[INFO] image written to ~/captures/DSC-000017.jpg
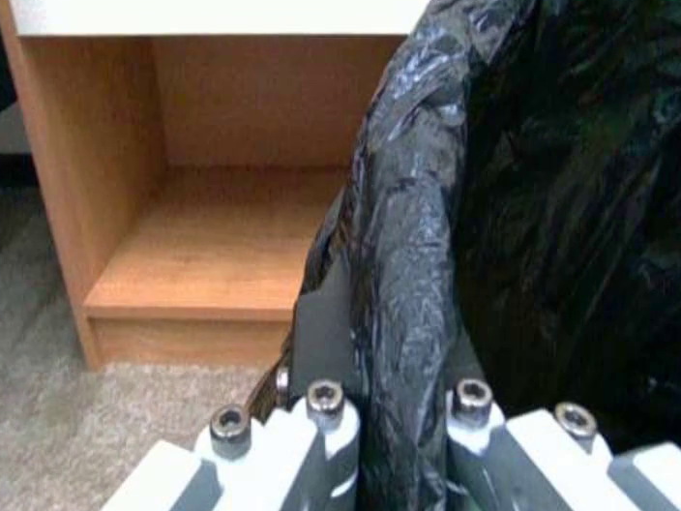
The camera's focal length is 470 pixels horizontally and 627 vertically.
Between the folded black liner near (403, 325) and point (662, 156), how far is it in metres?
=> 0.141
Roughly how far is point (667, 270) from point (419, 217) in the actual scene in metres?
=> 0.145
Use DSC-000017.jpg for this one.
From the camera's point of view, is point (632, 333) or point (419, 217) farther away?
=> point (632, 333)
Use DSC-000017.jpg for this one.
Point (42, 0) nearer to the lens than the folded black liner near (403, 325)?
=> Nope
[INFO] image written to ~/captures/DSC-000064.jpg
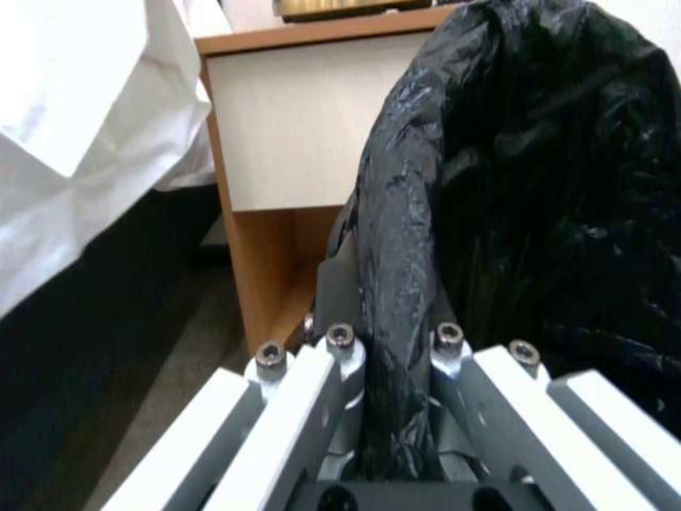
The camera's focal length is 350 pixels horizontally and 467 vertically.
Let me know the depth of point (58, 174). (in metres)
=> 0.224
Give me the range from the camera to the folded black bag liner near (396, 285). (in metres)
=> 0.094
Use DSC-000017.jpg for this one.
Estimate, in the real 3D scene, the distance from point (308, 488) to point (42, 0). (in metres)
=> 0.421
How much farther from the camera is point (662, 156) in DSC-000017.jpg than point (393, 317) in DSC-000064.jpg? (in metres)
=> 0.089
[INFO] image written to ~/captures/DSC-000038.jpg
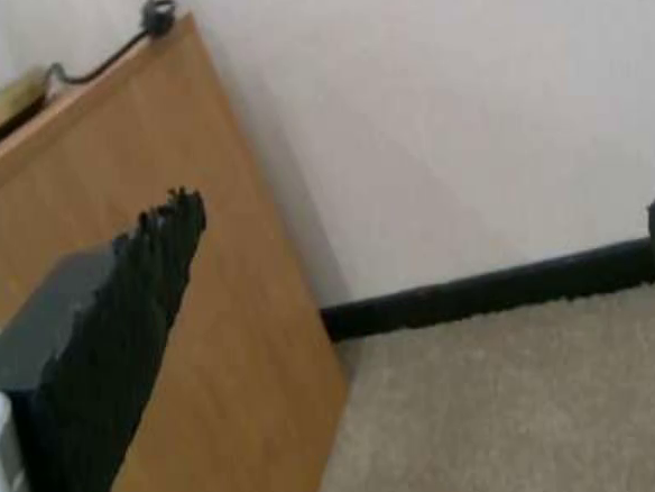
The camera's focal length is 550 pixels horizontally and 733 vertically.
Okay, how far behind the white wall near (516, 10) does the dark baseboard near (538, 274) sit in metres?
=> 0.143
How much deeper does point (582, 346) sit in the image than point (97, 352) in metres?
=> 0.562
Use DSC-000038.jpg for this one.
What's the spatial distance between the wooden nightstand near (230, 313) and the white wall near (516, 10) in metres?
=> 0.393
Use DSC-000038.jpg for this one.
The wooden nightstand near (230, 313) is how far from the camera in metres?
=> 0.623
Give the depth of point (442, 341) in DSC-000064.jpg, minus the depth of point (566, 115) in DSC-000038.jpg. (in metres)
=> -0.489
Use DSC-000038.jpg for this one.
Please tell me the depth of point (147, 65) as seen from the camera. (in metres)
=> 0.564
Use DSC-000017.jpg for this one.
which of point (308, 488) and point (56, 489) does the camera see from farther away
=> point (56, 489)
